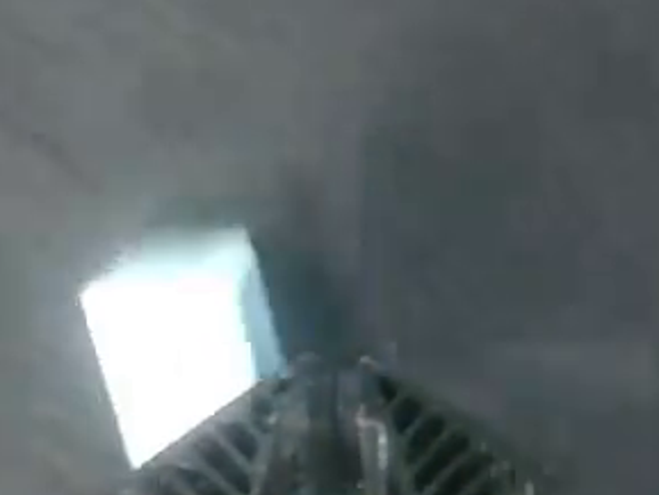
The pale blue-and-white eraser at x=172, y=334 is at a depth of 13 cm.
The distance from the pale blue-and-white eraser at x=172, y=334 to the point at x=12, y=39 is 4 cm.
The z-distance from the camera to the point at x=632, y=67 is 12 cm.
The camera sees the point at x=646, y=293 at a depth of 13 cm.
From where the picture was taken, the point at x=537, y=156 is about 13 cm away.
In this image, the depth of the point at x=336, y=140 is roughly 13 cm.
The actual distance between the point at x=336, y=140 and the point at x=632, y=67 is close to 4 cm.
Seen from the camera, the point at x=350, y=345 lies at a depth of 14 cm.
